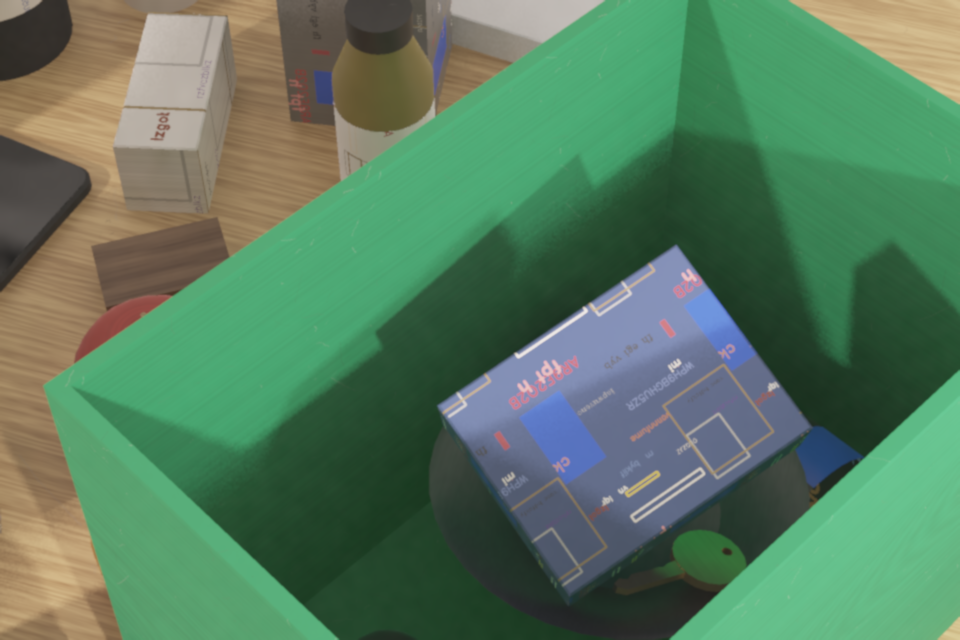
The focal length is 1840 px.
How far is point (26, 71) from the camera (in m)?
0.970
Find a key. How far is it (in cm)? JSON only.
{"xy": [692, 564], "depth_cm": 64.9}
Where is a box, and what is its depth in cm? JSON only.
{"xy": [176, 113], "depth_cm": 88.8}
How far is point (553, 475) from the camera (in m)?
0.618
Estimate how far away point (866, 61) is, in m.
0.655
